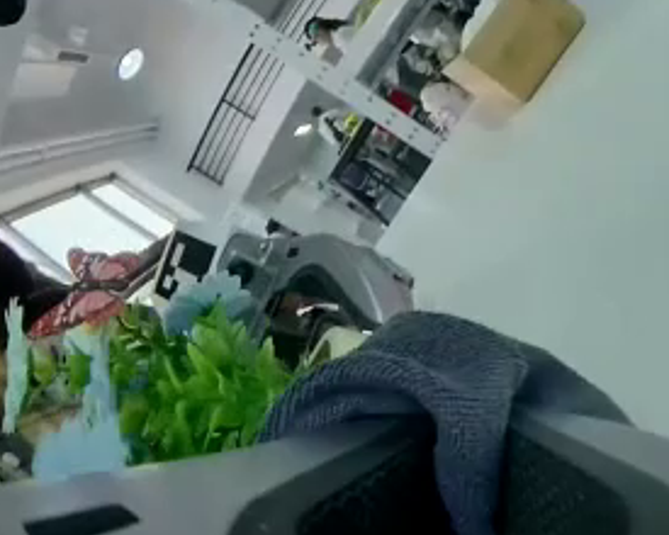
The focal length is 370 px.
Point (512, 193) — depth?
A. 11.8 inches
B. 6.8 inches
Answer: A. 11.8 inches
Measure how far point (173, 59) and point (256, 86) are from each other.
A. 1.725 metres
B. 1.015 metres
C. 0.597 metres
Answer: A. 1.725 metres
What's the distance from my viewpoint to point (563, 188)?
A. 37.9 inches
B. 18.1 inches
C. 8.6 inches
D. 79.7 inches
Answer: C. 8.6 inches
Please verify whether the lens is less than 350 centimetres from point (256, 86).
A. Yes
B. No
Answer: B. No
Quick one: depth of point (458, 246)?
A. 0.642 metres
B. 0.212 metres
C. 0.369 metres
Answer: C. 0.369 metres
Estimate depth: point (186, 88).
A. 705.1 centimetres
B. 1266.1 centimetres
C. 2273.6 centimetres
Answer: A. 705.1 centimetres
